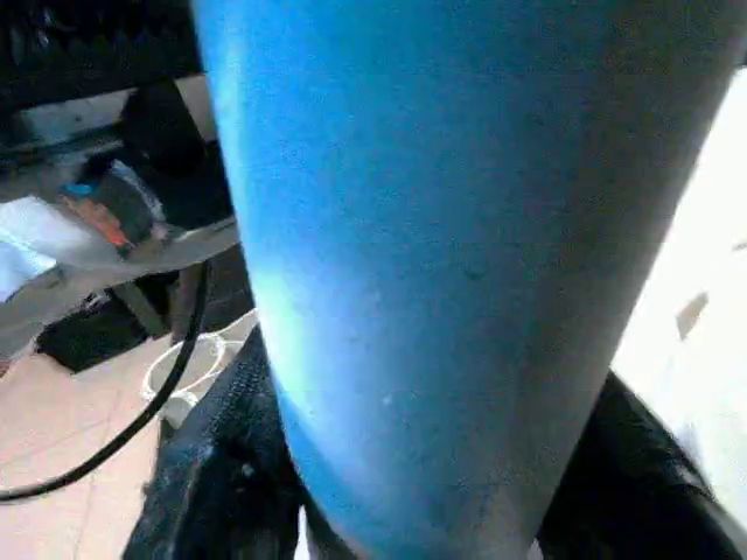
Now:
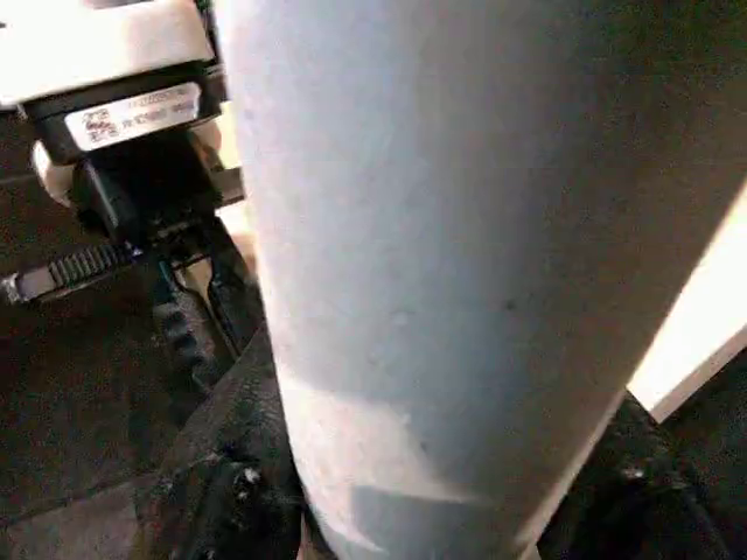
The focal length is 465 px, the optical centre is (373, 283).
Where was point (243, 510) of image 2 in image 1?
on the gripper
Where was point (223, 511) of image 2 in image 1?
on the gripper
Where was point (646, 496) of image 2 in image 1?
on the gripper
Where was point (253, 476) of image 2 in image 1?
on the gripper
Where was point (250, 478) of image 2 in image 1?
on the gripper
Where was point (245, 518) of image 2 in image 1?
on the gripper
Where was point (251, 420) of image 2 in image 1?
on the gripper
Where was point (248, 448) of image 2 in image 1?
on the gripper
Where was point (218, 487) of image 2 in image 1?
on the gripper
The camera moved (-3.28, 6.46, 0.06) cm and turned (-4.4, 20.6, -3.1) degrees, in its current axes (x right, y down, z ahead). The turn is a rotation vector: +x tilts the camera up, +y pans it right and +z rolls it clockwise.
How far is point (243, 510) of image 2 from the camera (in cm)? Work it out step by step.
Same point in image 1: it moves with the camera, so can't triangulate
Estimated depth: about 6.8 cm
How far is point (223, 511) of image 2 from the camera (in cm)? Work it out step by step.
Same point in image 1: it moves with the camera, so can't triangulate
Estimated depth: about 6.5 cm
